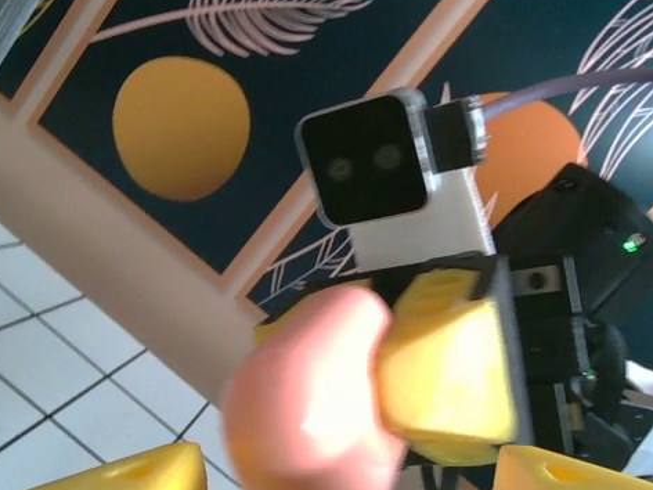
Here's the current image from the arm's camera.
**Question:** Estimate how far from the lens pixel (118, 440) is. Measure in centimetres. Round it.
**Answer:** 51cm

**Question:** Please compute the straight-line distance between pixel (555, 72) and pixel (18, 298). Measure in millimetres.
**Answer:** 650mm

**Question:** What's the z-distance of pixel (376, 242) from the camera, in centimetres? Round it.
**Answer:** 21cm

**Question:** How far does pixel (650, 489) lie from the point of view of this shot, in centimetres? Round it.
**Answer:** 7cm

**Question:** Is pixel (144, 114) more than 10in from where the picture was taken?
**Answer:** yep

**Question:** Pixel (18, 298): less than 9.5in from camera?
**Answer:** nope

